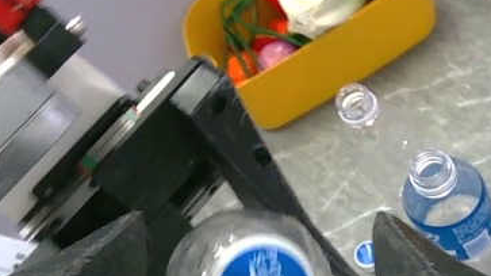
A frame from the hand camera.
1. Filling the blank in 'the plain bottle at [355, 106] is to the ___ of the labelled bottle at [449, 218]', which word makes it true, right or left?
Left.
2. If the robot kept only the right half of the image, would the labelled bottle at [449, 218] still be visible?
Yes.
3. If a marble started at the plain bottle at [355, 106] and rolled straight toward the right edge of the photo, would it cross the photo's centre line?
No.
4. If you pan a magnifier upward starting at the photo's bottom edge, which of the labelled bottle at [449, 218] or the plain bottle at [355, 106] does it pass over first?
The labelled bottle.
